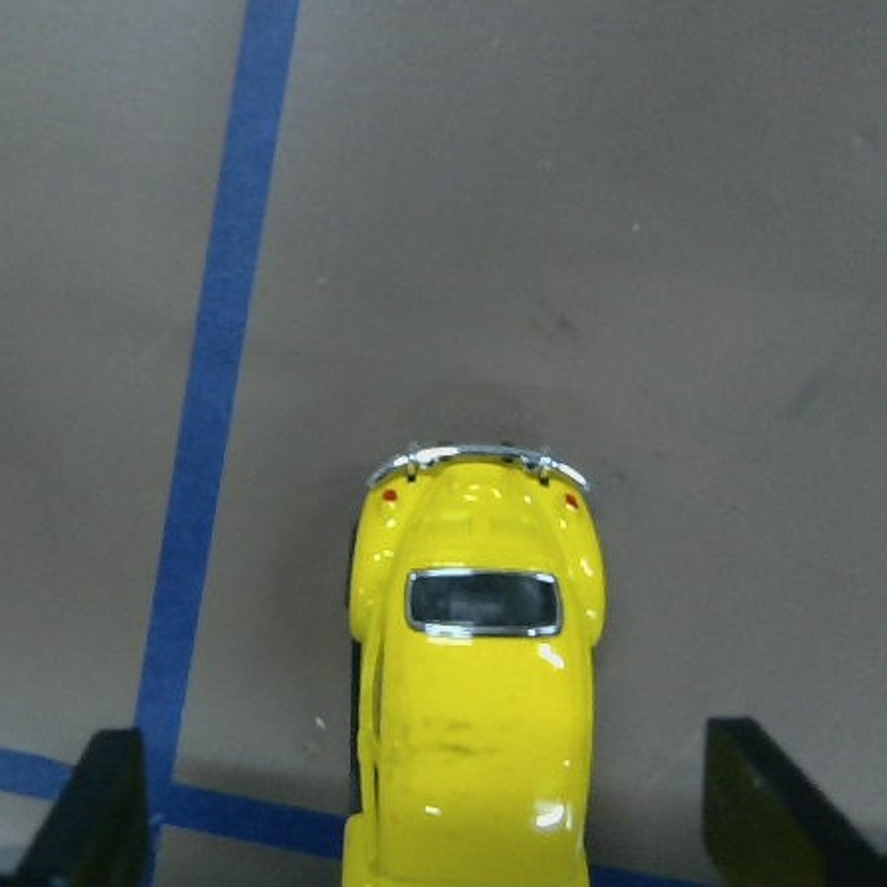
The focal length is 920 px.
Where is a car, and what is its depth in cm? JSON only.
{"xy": [476, 591], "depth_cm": 15.6}
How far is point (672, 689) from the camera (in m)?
0.186
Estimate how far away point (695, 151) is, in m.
0.173
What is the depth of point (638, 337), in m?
0.178
